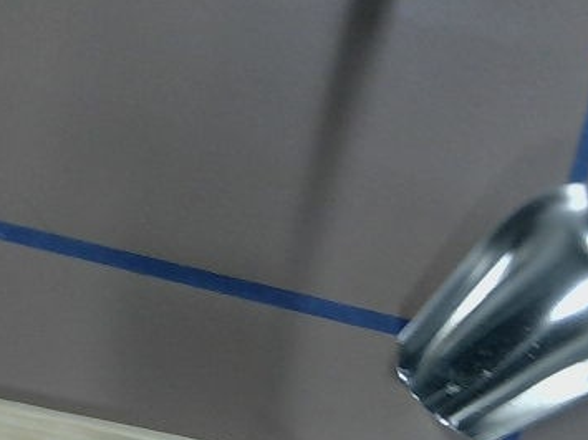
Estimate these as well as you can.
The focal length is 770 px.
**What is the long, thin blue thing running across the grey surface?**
A blue stripe, like tape

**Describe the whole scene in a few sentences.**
A plain grey surface fills most of the view, crossed by a blue stripe, with a bit of another blue stripe at the right edge. A shiny, curved metal object comes in from the lower right. A soft dark shadow falls down the middle, and a pale strip shows at the bottom left.

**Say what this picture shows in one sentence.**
It shows a shiny, curved metal object over a grey surface marked with blue lines.

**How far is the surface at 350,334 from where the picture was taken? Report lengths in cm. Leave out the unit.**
40.3

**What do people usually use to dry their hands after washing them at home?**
A towel

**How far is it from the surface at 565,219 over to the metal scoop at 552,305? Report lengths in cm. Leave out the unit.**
4.3

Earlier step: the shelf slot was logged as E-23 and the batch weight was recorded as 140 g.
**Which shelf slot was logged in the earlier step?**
E-23

